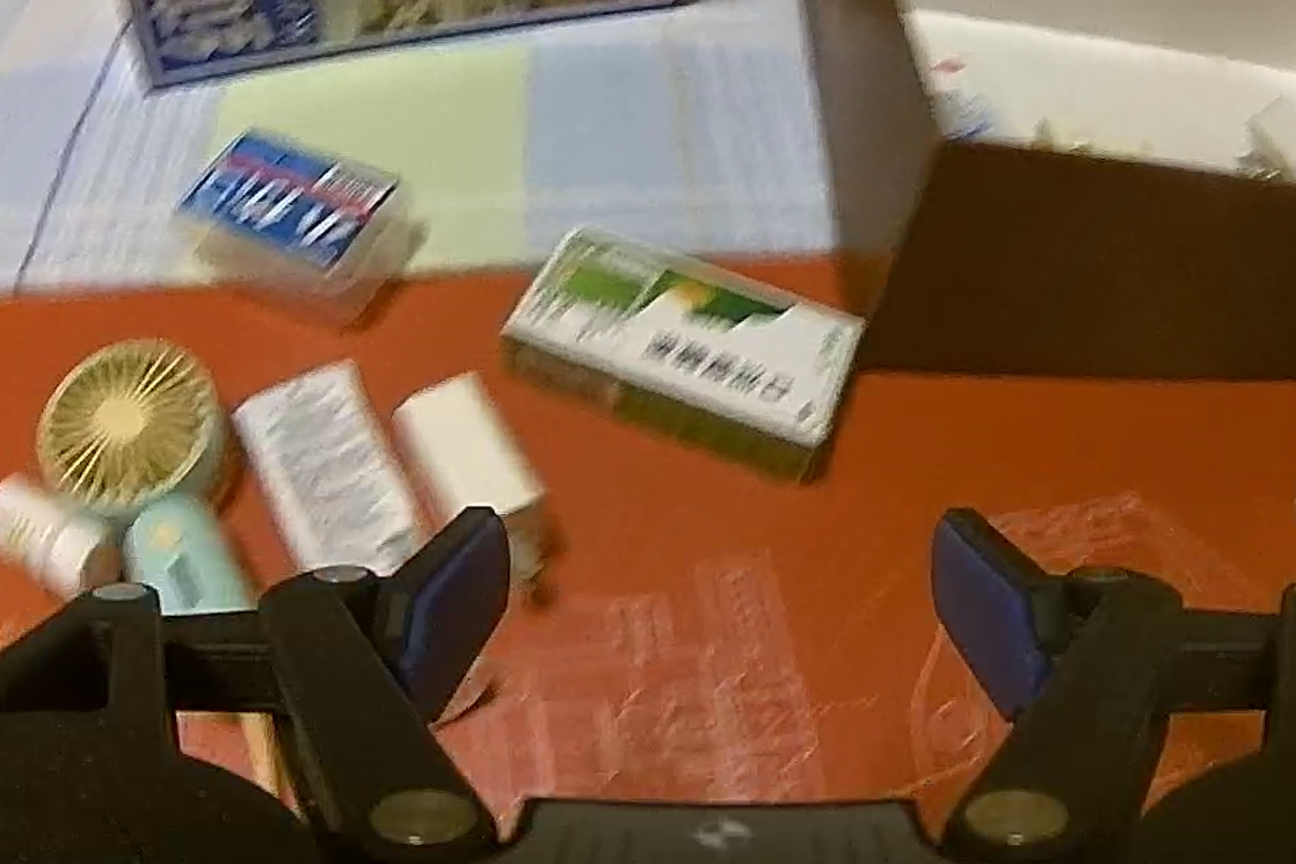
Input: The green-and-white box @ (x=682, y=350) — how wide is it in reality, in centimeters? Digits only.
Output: 6.2
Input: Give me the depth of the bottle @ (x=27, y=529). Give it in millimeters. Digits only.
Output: 260
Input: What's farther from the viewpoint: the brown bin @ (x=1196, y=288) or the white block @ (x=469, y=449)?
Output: brown bin
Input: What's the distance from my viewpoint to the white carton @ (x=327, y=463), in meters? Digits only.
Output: 0.317
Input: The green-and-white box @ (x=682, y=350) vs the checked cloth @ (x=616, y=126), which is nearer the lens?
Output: green-and-white box
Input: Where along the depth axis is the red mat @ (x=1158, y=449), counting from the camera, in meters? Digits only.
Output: 0.379
